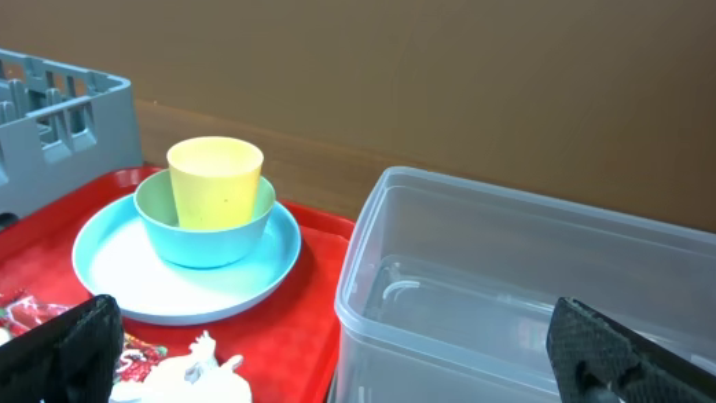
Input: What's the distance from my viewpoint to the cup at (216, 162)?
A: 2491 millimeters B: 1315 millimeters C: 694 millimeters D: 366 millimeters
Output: D
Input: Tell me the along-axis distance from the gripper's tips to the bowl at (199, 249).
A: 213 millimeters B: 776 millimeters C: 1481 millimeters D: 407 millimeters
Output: A
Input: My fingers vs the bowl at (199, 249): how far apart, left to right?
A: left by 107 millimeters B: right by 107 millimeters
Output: A
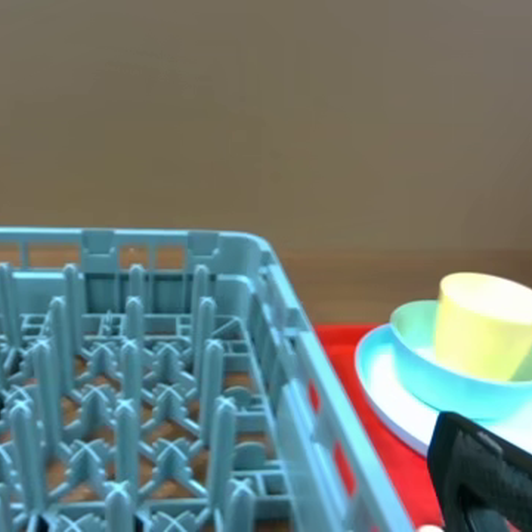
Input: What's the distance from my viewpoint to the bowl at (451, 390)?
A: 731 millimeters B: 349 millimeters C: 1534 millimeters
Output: B
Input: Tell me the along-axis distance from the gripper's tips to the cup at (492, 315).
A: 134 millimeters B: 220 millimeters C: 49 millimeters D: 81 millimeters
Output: B
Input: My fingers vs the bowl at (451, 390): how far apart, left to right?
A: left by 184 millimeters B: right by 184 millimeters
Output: B
